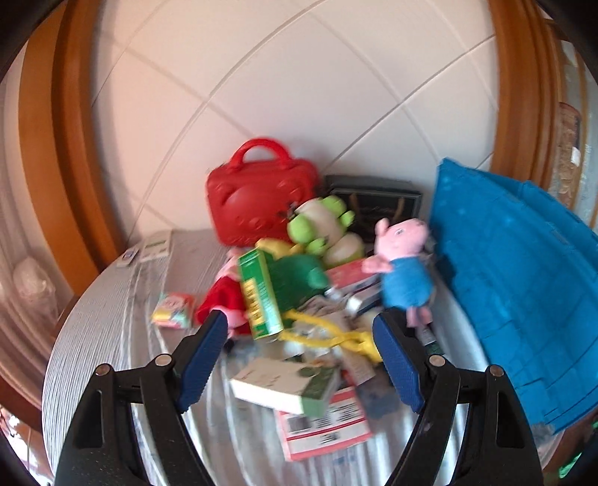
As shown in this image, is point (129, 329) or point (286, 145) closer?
point (129, 329)

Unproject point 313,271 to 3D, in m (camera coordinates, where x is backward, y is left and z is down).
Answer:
(-0.402, -0.027, 0.032)

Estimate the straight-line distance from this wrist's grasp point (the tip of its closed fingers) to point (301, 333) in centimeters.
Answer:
24.9

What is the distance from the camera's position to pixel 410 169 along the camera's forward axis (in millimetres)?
671

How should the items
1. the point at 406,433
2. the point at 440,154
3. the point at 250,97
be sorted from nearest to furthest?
the point at 406,433 → the point at 250,97 → the point at 440,154

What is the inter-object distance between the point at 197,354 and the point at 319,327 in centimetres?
30.2

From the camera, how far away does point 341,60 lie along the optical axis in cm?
47.5

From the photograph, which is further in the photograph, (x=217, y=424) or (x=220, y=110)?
(x=220, y=110)

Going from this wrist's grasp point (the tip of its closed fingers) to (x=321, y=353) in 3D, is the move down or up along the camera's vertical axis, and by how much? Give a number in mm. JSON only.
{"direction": "down", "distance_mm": 125}

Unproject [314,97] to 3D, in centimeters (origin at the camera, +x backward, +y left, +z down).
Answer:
(-54.2, -4.8, -43.8)

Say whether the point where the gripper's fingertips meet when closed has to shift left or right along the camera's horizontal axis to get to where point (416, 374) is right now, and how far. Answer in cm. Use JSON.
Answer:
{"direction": "right", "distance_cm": 4.2}

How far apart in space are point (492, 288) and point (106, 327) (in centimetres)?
80.2

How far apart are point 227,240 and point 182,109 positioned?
0.42 meters

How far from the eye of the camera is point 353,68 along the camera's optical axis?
19.21 inches

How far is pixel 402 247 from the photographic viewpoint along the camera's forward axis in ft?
1.30

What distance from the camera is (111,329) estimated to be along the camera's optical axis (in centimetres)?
38.4

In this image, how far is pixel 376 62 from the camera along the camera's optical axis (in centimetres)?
47.4

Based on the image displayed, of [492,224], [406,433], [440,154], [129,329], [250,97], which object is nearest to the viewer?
[406,433]

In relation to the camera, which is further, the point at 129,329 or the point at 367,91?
the point at 367,91

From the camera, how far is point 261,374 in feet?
0.93

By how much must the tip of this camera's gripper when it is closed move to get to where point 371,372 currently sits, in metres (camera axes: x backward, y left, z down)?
(-0.184, -0.116, 0.153)

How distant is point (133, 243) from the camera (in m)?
0.75

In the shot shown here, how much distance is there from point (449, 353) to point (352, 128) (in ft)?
2.07

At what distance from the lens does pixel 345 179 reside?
62.1 cm

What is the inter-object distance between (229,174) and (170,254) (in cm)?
31.6

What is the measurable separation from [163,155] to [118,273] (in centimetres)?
39.6

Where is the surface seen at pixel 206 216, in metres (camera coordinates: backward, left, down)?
(-0.726, 0.306, -0.123)
